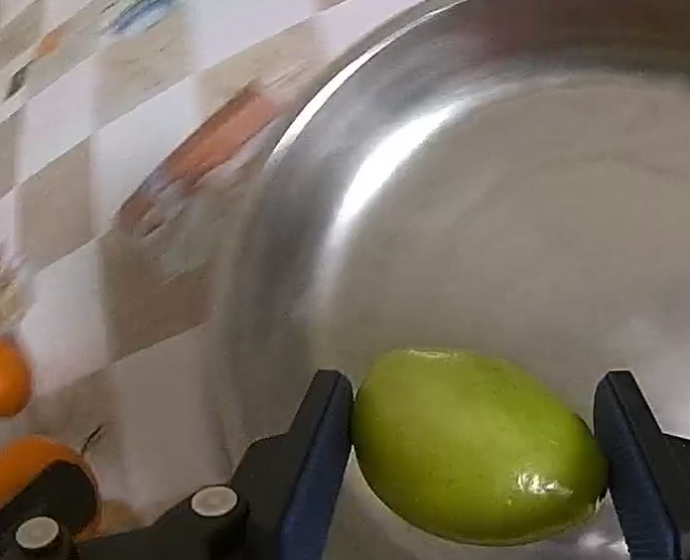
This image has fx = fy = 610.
1. Which lies at a shorter distance from the camera: the spot at pixel column 277, row 477 or the spot at pixel column 12, row 464? Answer in a sentence.
Between the spot at pixel column 277, row 477 and the spot at pixel column 12, row 464, the one closer to the camera is the spot at pixel column 277, row 477.
2. depth of the spot at pixel column 367, row 408
(in m) Answer in a sentence.
The spot at pixel column 367, row 408 sits 0.112 m from the camera.
3. Pick the farther one: the spot at pixel column 395, row 397 or the spot at pixel column 8, row 327. Answer in a sentence.
Seen from the camera, of the spot at pixel column 395, row 397 and the spot at pixel column 8, row 327 the further one is the spot at pixel column 8, row 327.
4. If you measured from the camera, would the spot at pixel column 280, row 537 or the spot at pixel column 107, row 219 be closer? Answer in a sentence.
Between the spot at pixel column 280, row 537 and the spot at pixel column 107, row 219, the one more in the foreground is the spot at pixel column 280, row 537.
